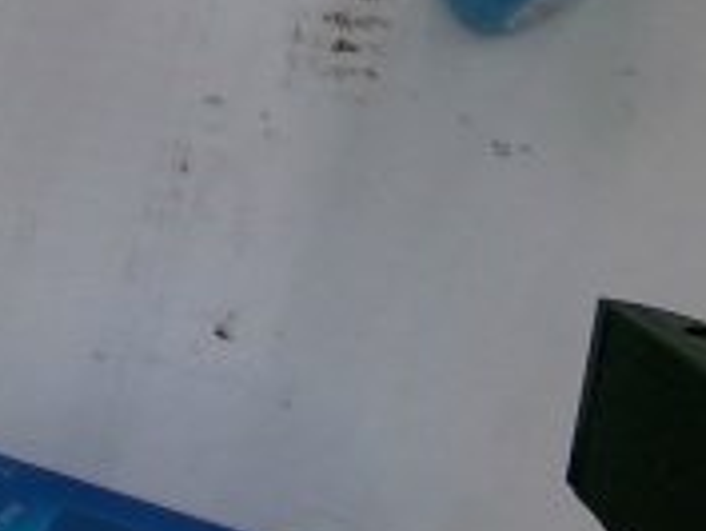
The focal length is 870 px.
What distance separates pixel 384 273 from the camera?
395 mm

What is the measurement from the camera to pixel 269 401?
1.288 ft

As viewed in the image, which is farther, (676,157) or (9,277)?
(676,157)

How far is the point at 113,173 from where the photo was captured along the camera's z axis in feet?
1.258

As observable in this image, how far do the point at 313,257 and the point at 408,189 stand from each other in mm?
51

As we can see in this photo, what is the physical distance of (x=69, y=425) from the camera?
1.264 feet

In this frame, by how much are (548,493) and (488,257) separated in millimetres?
109

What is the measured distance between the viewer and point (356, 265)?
15.52 inches

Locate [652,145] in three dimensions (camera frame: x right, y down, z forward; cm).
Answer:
(12.3, -5.0, 40.5)

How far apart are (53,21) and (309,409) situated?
0.209 meters

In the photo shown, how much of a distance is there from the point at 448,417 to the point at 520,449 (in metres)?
0.035

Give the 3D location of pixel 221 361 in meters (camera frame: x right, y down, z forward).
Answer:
(-0.060, 0.043, 0.390)

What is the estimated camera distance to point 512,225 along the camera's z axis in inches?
15.75

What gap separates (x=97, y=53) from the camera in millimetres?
382

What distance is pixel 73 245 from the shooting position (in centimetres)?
38.3

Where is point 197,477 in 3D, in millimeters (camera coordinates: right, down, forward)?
(-72, 98, 391)

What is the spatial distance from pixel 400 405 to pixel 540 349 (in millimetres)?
65

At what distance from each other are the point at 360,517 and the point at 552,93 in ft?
0.668

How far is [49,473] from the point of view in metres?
0.382
